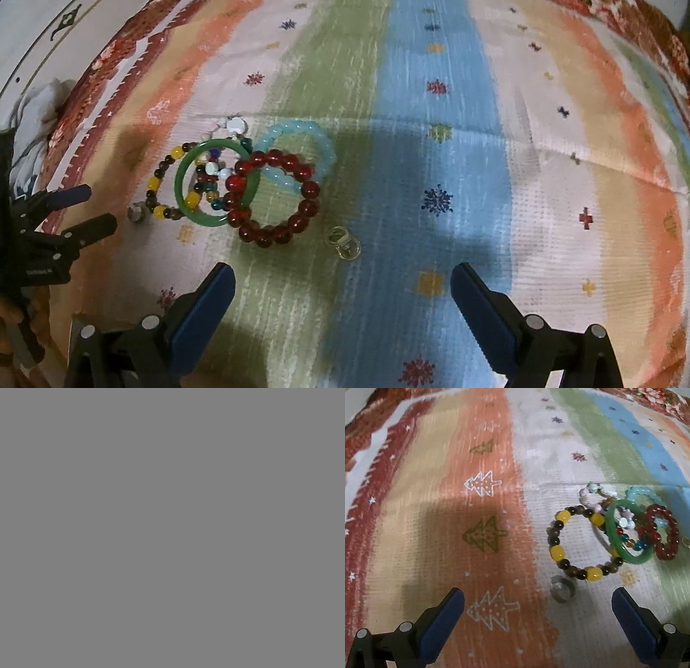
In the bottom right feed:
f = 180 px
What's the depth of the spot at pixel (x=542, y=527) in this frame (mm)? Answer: It's roughly 177 millimetres from the lens.
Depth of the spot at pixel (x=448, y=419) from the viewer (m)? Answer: Around 0.288 metres.
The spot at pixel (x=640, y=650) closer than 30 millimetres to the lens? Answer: No.
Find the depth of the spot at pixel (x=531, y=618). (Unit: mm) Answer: Looks like 131 millimetres.
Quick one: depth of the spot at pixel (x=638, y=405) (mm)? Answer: Maybe 440 millimetres.
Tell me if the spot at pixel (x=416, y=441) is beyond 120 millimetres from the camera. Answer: Yes.
